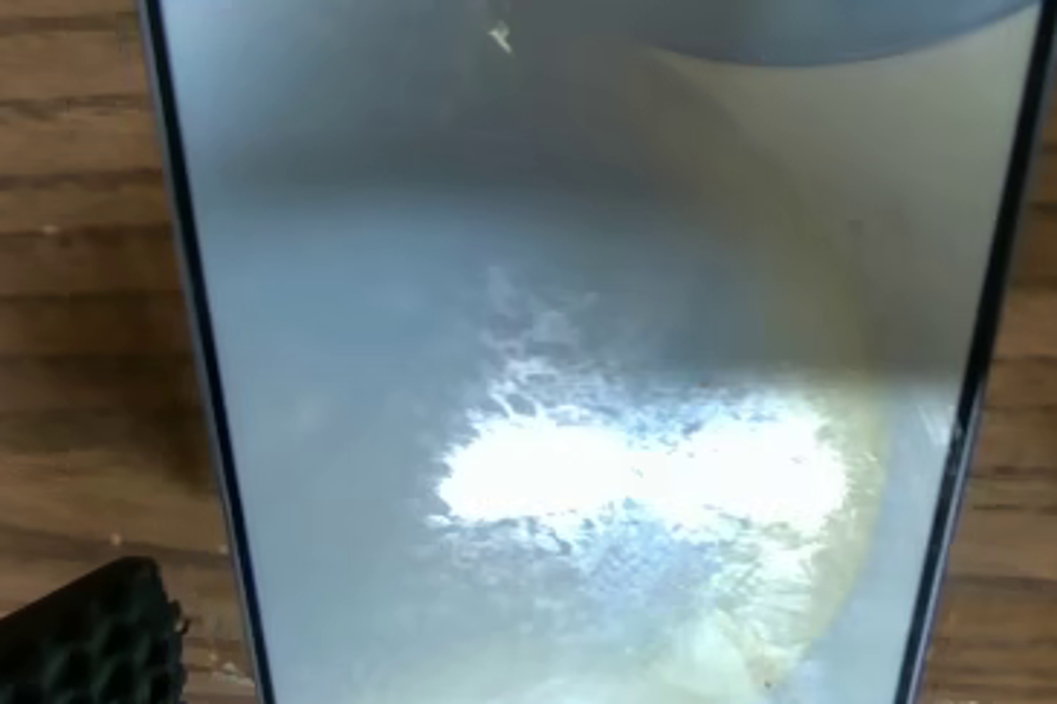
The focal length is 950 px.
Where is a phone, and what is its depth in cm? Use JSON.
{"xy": [603, 18], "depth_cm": 7.7}
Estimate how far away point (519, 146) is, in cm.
8.1
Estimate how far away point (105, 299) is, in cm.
9.7
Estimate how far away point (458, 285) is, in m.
0.09
